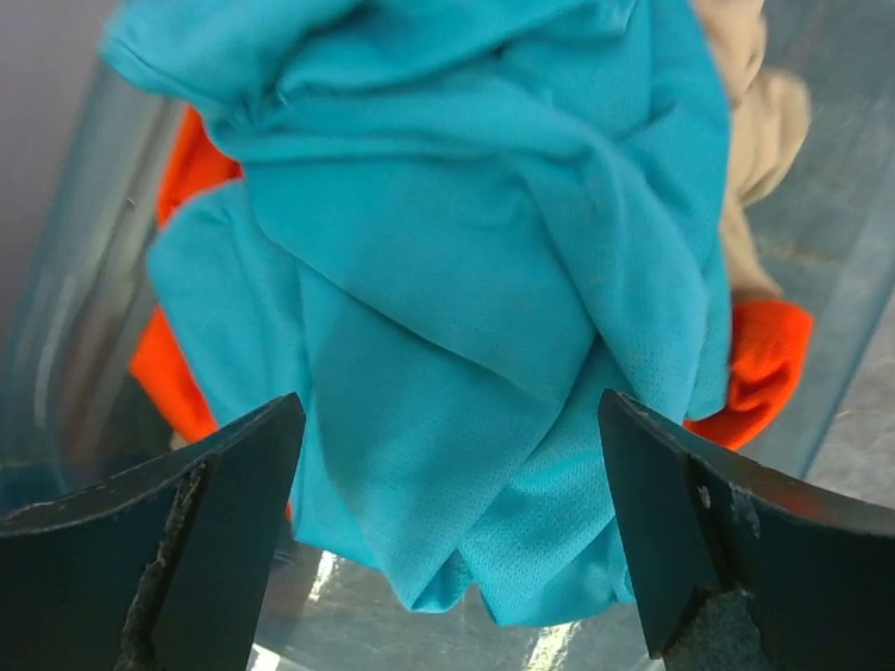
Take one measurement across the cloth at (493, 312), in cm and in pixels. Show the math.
Actual size ≈ 18.7 cm
Edge pixels: (165, 312), (729, 312)
Apparent size = 729 - 165 = 564 px
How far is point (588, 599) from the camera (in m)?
0.188
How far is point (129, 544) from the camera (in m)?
0.070
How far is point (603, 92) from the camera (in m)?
0.153
